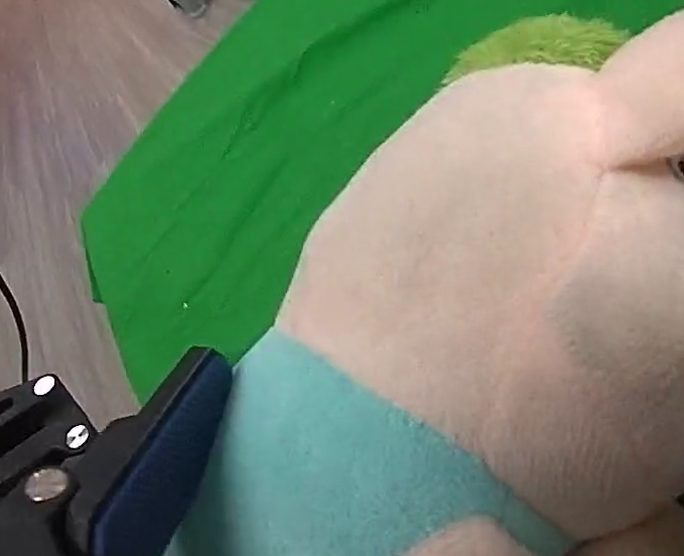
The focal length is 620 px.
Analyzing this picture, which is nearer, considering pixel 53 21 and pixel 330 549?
pixel 330 549

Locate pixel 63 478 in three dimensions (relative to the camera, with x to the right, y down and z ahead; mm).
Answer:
(-40, 29, 80)

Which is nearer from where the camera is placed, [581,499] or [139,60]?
[581,499]

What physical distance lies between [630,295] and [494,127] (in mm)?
31

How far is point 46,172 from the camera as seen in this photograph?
222.4 centimetres

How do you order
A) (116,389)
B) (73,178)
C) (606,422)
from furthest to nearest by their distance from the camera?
1. (73,178)
2. (116,389)
3. (606,422)

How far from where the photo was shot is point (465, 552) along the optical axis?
7.8 cm

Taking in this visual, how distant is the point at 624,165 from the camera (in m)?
0.081

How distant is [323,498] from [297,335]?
1.03 inches

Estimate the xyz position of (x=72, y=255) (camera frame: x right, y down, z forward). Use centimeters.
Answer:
(-84.1, -4.6, 181.5)

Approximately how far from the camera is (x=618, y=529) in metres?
0.085

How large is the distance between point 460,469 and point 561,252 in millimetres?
33

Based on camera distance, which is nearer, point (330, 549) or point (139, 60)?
point (330, 549)

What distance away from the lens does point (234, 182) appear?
0.956 ft

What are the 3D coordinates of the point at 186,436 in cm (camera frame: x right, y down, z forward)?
(-2.6, 2.6, 9.7)

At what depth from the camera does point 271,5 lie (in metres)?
0.348

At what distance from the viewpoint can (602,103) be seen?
82 millimetres

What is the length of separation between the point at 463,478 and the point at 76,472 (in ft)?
0.179

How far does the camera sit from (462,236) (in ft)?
0.280

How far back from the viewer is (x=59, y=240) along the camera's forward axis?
1.911 meters

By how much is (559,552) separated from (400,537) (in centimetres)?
2.5

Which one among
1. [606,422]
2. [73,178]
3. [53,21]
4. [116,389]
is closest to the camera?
[606,422]

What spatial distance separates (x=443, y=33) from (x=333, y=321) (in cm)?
19.2
